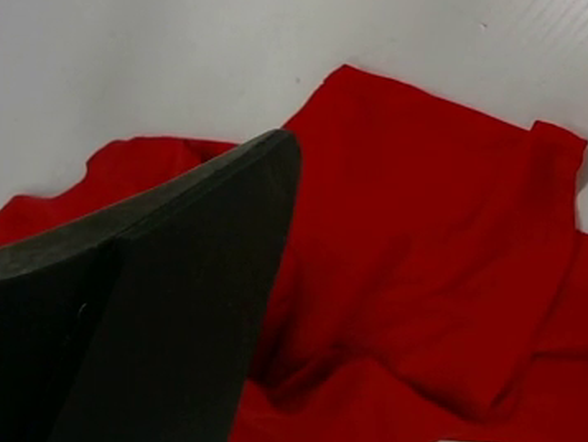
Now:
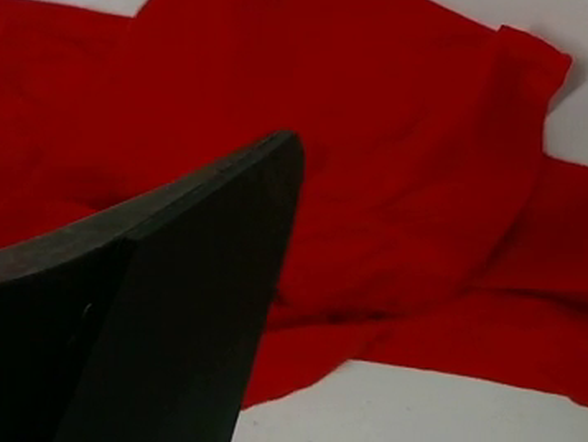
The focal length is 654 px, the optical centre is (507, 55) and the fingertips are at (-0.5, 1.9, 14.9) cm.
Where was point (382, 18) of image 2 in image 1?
[449, 129]
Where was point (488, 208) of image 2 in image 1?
[535, 278]
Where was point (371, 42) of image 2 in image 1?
[440, 148]
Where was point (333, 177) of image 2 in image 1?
[413, 262]
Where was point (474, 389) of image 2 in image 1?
out of view
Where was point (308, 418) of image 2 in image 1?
out of view
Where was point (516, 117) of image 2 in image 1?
[550, 195]
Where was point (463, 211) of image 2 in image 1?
[516, 283]
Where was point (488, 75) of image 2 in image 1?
[527, 163]
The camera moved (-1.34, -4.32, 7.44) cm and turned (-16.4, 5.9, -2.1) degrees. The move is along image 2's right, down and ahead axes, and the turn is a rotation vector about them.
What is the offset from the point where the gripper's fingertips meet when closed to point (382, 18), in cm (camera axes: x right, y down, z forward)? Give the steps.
In image 1: (449, 129)
Lens distortion: small
Without the rotation = (449, 129) rotated by (16.4, -5.9, 2.1) degrees = (380, -64)
Parallax in y = -64 - 18 = -82 px
Pixels from centre = -64 - 55 = -119 px
Depth = (focal length * move down - pixels from centre * move ahead) / parallax = (654 * (-4.32) - (-119) * 7.44) / (-82) = (-2825.28 - (-885.36)) / (-82) = -1939.92 / (-82) = 23.7 cm
Right of the camera = (x - centre x) * depth / focal length = (382 - 507) * 23.7 / 654 = -4.5 cm
Down from the camera = (y - centre y) * depth / focal length = (18 - 55) * 23.7 / 654 = -1.3 cm
From the fingertips = (right, down, depth) - fingertips = (-4.5, -1.3, 23.7) - (-0.5, 1.9, 14.9) = (-4.0, -3.2, 8.8) cm
Between the fingers? no
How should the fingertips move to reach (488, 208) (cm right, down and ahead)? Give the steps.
In image 1: (535, 278)
Lens distortion: small
Without the rotation = (535, 278) rotated by (16.4, -5.9, 2.1) degrees = (463, 82)
Parallax in y = 82 - 208 = -126 px
Pixels from centre = 82 - 55 = 27 px
Depth = (focal length * move down - pixels from centre * move ahead) / parallax = (654 * (-4.32) - 27 * 7.44) / (-126) = (-2825.28 - 200.88) / (-126) = -3026.16 / (-126) = 24.0 cm
Right of the camera = (x - centre x) * depth / focal length = (488 - 507) * 24.0 / 654 = -0.7 cm
Down from the camera = (y - centre y) * depth / focal length = (208 - 55) * 24.0 / 654 = 5.6 cm
From the fingertips = (right, down, depth) - fingertips = (-0.7, 5.6, 24.0) - (-0.5, 1.9, 14.9) = (-0.2, 3.7, 9.1) cm
Between the fingers? no
